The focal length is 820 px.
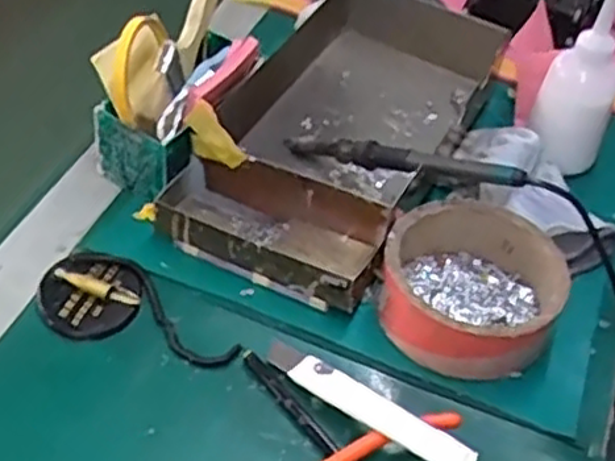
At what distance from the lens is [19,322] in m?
0.544

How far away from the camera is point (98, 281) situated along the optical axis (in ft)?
1.832

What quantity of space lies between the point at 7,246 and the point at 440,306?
314 mm

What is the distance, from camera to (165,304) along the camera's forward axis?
1.888 ft

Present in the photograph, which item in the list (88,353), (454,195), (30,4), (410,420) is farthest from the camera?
(30,4)

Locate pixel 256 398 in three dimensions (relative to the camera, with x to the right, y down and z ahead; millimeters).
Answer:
(-33, 109, 528)

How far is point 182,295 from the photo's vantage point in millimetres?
578

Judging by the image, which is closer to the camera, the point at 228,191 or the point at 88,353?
the point at 88,353

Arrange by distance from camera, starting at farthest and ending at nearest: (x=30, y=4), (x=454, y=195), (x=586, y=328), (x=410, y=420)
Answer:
(x=30, y=4)
(x=454, y=195)
(x=586, y=328)
(x=410, y=420)

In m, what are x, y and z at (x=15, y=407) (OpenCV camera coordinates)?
(-0.182, 0.110, 0.506)

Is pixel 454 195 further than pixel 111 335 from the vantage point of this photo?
Yes

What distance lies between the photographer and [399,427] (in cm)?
48.6

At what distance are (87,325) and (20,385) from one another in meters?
0.058

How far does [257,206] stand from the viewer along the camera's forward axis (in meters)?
0.609

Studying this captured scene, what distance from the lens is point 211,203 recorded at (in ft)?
2.045

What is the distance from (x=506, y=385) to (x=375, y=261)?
0.120 m

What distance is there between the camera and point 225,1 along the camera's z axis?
0.871 m

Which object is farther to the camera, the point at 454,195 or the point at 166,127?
the point at 454,195

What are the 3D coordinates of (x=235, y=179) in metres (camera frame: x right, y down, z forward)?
(-0.053, -0.037, 0.603)

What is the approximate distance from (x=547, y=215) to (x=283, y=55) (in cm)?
25.6

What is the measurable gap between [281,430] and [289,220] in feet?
0.519

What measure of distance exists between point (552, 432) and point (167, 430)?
24.4 cm

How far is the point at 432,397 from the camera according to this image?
0.539m
